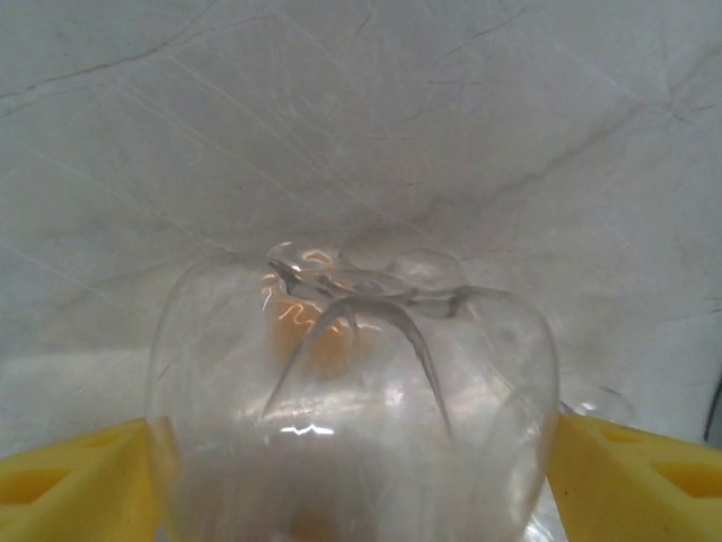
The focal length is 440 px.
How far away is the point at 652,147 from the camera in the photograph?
0.121 m

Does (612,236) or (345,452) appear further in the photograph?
(612,236)

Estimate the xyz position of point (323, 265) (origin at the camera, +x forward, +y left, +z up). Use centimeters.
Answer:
(11.3, 0.8, 0.2)

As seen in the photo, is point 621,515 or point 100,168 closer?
point 621,515

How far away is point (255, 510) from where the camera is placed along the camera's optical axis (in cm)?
8.9

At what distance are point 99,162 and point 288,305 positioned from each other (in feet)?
0.172

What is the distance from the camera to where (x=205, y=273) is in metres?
0.108

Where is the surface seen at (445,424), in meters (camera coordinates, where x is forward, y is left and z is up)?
(0.100, -0.020, -0.034)

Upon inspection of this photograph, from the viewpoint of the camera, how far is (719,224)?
133 millimetres

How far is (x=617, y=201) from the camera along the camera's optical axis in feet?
0.408

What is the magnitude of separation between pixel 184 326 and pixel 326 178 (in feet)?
0.160

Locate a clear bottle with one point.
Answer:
[350, 395]

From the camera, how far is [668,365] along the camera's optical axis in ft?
0.479

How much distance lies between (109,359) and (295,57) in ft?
0.280

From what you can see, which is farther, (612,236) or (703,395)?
(703,395)

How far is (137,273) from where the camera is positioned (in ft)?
0.344

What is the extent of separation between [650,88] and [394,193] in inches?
2.93

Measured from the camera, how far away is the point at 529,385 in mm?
126
